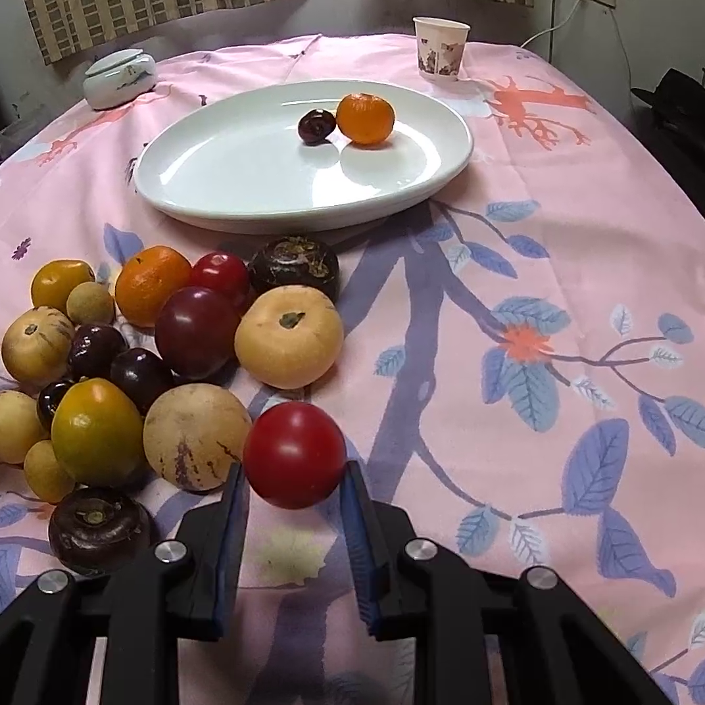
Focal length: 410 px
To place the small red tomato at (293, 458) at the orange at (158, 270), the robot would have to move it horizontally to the left in the image.
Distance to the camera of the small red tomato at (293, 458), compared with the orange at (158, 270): closer.
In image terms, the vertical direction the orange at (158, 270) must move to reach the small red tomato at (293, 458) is down.
